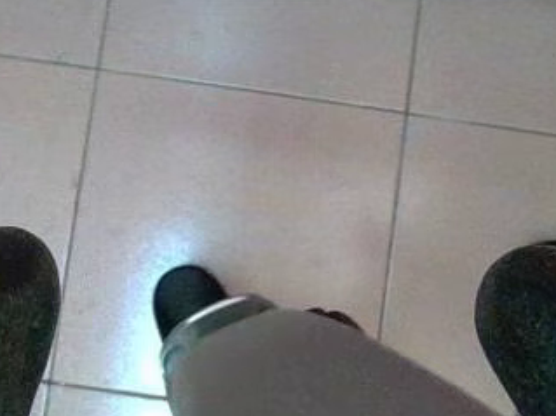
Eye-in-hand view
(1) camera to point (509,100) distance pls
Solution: 68.0 cm
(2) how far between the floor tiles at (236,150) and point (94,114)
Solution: 13.4 cm
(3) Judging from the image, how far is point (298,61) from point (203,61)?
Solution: 8.9 cm
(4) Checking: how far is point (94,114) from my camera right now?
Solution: 63.3 cm
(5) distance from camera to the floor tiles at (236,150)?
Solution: 64.7 cm
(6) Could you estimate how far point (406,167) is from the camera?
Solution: 66.7 cm
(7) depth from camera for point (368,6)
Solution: 66.1 cm
